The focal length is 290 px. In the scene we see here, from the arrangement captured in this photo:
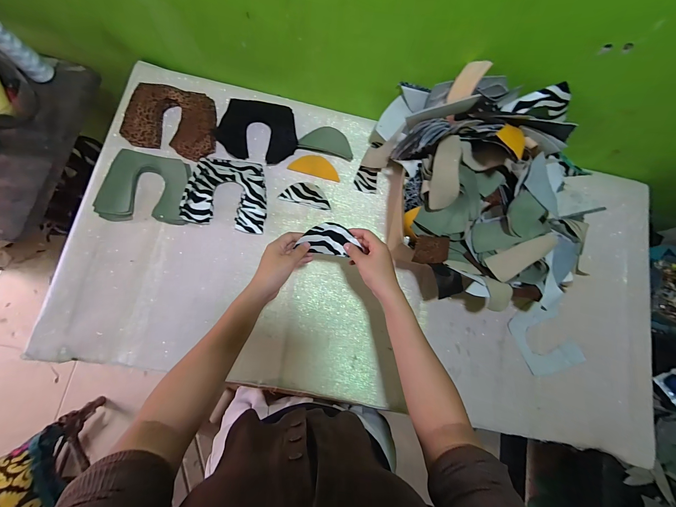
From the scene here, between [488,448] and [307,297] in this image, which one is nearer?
[307,297]

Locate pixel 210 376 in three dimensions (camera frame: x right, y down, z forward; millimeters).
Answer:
(-161, 155, 366)

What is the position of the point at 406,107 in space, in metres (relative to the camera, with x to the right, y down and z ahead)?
(0.138, -0.291, 0.579)

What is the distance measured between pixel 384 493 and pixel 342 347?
317 millimetres

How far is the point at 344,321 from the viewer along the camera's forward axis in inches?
22.70

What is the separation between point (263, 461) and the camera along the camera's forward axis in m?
0.27

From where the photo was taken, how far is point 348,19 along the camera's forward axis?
1.482 ft

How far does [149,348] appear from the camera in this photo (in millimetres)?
531

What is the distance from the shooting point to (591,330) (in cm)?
60.8

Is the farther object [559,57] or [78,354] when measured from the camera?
[78,354]

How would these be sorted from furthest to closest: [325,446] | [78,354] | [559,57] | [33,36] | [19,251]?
[19,251] → [33,36] → [78,354] → [559,57] → [325,446]

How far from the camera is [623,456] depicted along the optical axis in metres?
0.57

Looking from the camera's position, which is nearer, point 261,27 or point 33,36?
point 261,27

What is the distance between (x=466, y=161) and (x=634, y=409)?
0.59 m

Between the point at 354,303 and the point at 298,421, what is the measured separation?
0.26 m

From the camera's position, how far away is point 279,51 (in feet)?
1.78

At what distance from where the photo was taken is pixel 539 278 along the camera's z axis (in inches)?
19.90

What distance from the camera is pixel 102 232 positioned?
0.54 metres

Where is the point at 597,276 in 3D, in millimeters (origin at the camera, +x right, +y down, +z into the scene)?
(574, 51, 641)

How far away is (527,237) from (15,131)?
98.4 centimetres

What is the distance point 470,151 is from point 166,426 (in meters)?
0.58

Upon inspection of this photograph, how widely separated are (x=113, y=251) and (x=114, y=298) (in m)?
0.09

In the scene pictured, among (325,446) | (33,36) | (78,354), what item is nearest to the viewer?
(325,446)
